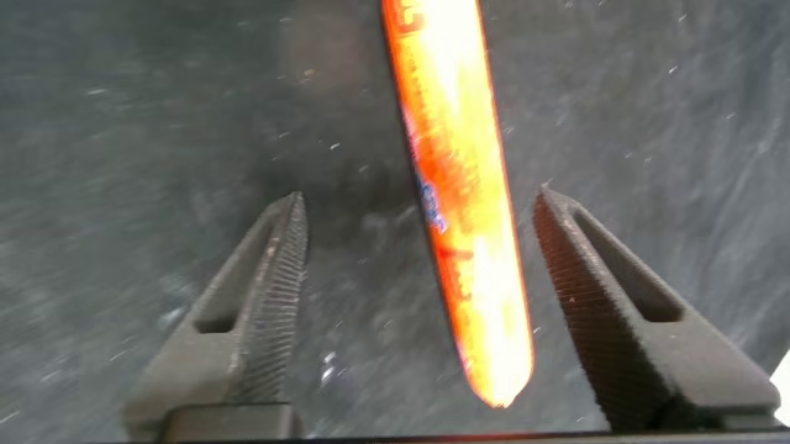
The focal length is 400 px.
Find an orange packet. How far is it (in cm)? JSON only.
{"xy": [435, 26], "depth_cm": 11.2}
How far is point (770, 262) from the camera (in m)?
0.348
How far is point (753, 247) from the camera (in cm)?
32.3
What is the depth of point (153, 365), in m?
0.069
